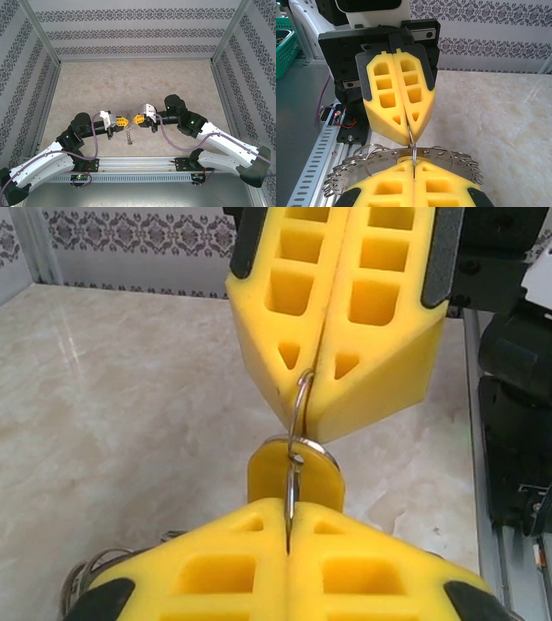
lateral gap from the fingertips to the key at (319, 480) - Right 0.006 m
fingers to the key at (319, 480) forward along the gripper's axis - 0.010 m
